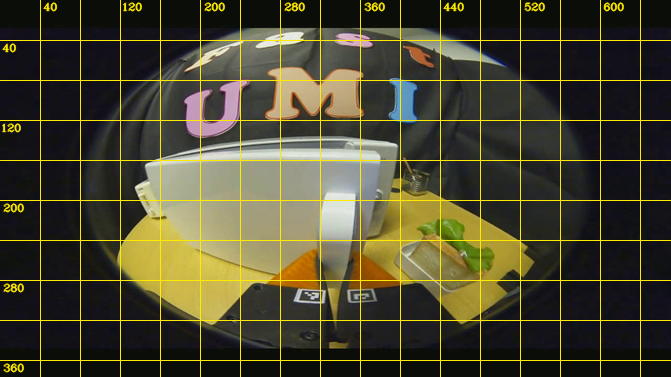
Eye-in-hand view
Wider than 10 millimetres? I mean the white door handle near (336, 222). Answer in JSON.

{"value": true}

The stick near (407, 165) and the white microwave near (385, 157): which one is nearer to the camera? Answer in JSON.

{"value": "white microwave"}

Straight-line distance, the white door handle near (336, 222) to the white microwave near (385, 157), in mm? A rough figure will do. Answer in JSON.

{"value_mm": 185}

